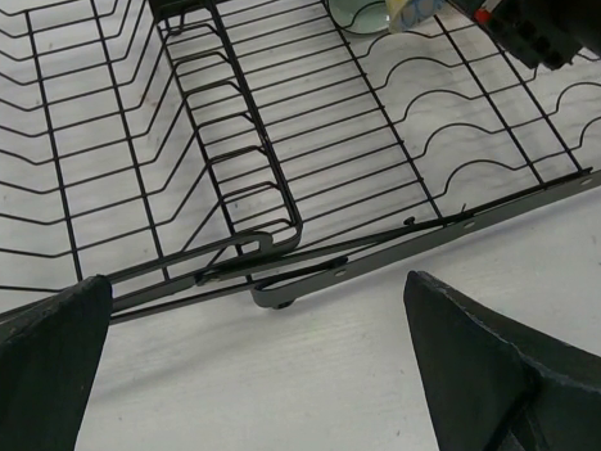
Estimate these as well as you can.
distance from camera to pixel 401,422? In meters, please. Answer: 0.347m
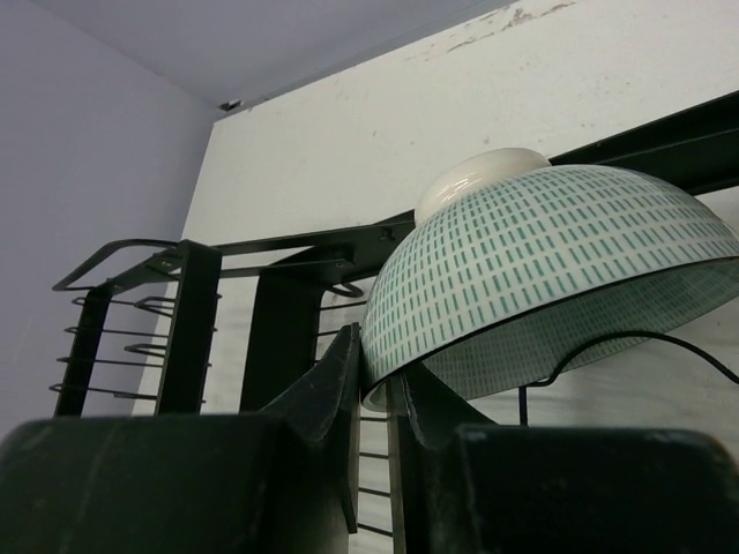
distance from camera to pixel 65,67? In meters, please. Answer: 0.482m
